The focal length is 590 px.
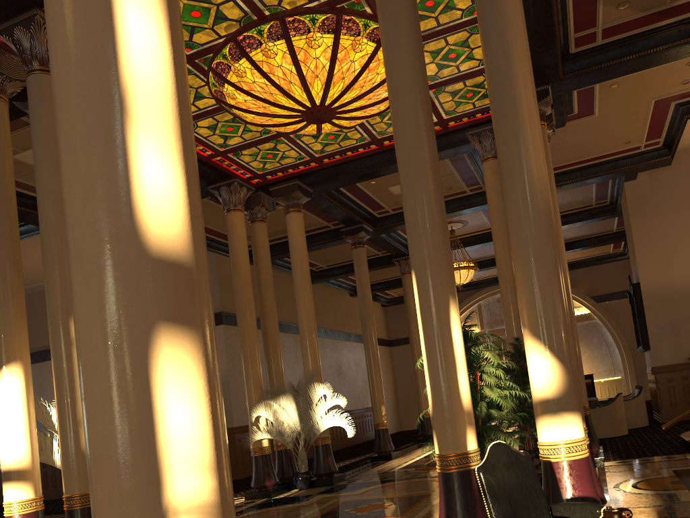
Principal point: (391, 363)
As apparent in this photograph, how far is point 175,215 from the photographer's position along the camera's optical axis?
4.95ft

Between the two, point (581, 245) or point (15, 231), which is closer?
point (15, 231)

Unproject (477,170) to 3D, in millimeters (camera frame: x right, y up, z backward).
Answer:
(1837, 4241, -12876)

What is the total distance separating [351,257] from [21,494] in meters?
13.9

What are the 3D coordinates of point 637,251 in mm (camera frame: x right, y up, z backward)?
(5937, 2700, -14190)

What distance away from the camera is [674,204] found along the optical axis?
13.9 metres

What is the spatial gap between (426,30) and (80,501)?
7.00 m

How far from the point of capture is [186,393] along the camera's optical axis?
1.46 meters

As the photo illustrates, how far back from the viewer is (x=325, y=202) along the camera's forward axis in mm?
12732

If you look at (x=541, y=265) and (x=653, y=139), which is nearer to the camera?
(x=541, y=265)

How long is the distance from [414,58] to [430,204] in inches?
49.0

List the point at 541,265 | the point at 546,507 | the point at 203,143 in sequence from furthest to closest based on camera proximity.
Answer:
the point at 203,143
the point at 541,265
the point at 546,507

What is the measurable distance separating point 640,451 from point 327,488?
5424 mm

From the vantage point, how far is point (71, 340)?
5997 millimetres

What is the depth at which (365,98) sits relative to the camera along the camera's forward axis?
8298mm

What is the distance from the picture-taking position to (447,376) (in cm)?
465

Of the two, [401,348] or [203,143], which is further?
[401,348]

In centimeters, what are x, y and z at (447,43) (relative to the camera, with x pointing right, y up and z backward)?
(72, 442, -810)

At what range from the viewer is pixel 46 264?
603 centimetres

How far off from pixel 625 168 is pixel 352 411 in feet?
42.2

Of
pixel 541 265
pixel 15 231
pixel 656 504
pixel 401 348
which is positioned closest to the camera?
pixel 541 265

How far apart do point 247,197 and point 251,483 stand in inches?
220

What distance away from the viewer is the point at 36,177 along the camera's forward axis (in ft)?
20.0
